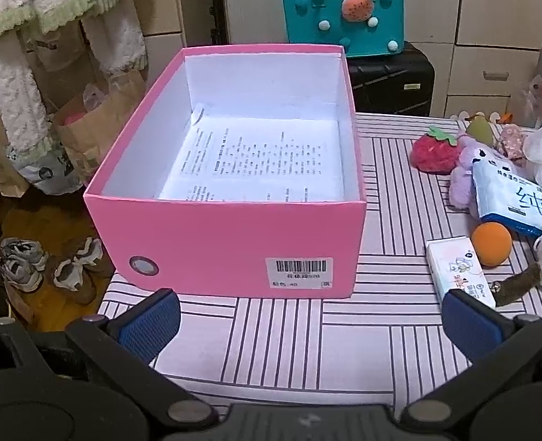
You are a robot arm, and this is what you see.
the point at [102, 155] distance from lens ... 110.3 centimeters
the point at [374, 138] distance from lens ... 49.8 centimeters
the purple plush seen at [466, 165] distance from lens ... 40.4 centimeters
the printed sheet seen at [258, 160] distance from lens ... 47.2 centimeters
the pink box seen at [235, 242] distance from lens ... 28.9 centimeters
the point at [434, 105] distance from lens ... 126.4 centimeters
